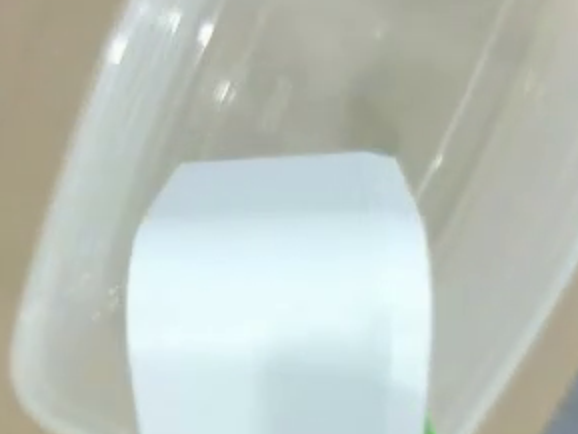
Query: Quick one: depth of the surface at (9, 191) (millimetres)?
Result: 390 millimetres
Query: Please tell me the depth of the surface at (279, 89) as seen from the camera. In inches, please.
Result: 15 inches
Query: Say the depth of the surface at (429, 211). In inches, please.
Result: 16 inches
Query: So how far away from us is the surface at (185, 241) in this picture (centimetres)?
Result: 10 centimetres
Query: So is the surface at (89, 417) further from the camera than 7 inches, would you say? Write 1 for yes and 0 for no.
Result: 1
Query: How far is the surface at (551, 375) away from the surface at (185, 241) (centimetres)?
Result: 38 centimetres
